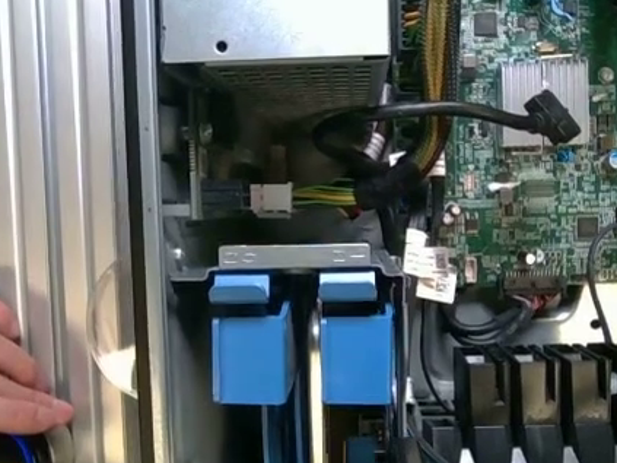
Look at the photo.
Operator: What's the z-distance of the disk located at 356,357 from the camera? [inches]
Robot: Estimated at 6.7 in.
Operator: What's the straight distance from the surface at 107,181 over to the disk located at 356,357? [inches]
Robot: Straight line: 9.0 in.
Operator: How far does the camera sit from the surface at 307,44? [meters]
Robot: Roughly 0.157 m.
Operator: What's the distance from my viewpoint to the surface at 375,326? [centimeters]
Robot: Looks like 16.8 cm.
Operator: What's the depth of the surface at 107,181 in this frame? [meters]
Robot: Around 0.343 m.
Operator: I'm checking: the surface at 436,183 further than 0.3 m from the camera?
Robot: No.
